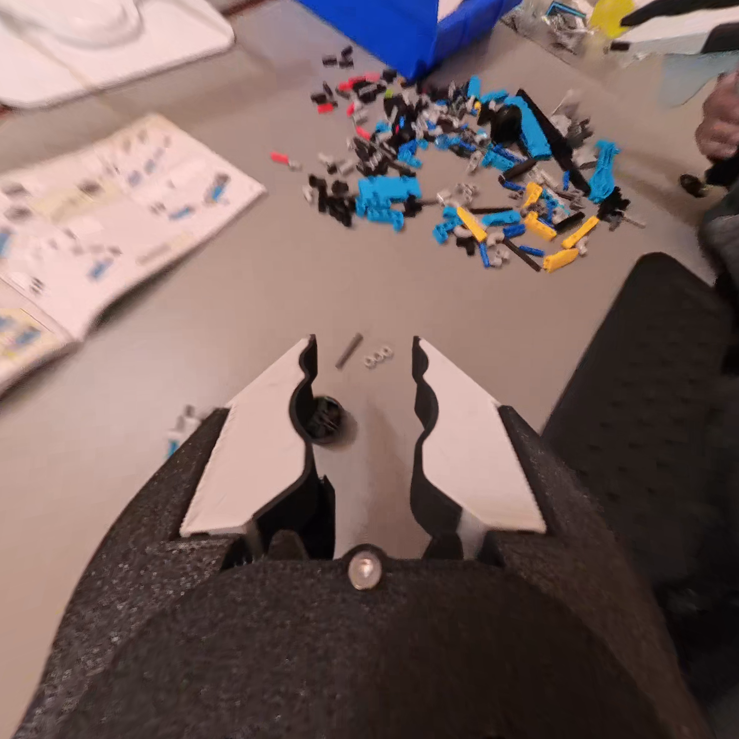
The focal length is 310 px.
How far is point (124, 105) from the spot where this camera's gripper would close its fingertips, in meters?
0.338

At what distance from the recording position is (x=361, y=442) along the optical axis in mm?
217

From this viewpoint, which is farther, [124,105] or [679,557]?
[124,105]

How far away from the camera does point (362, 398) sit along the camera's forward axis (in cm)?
22.6

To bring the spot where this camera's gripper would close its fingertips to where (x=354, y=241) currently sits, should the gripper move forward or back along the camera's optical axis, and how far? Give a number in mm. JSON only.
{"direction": "forward", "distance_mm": 117}

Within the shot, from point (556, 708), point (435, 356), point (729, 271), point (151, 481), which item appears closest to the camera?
point (556, 708)

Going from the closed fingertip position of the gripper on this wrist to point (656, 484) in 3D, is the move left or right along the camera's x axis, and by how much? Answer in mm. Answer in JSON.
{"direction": "right", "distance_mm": 200}

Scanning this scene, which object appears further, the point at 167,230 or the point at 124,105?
the point at 124,105

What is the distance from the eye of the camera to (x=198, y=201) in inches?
10.07

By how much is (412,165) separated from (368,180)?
0.056 metres

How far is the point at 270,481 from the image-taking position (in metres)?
0.070

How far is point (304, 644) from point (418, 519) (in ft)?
0.138

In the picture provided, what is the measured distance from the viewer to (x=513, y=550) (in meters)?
0.058

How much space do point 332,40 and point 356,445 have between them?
1.479 ft

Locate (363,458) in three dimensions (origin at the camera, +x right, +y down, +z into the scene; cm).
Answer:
(-0.4, 6.1, 21.3)

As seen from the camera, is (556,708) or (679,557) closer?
(556,708)

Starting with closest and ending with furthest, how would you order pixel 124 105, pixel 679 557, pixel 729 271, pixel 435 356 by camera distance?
pixel 435 356 → pixel 679 557 → pixel 124 105 → pixel 729 271

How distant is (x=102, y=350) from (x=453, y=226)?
11.41 inches

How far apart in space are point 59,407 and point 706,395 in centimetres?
46.6

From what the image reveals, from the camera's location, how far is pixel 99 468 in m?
0.188

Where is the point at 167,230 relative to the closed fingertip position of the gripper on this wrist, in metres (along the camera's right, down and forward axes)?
(-0.156, -0.093, 0.088)

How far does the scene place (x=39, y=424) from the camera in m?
0.190

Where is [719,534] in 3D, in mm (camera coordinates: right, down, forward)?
(232, 109, 205)

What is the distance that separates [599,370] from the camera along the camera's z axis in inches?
9.64

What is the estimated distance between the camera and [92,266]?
0.213m

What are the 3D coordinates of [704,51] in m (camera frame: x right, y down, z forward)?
(0.249, -0.236, 0.230)

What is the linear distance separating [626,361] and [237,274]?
316mm
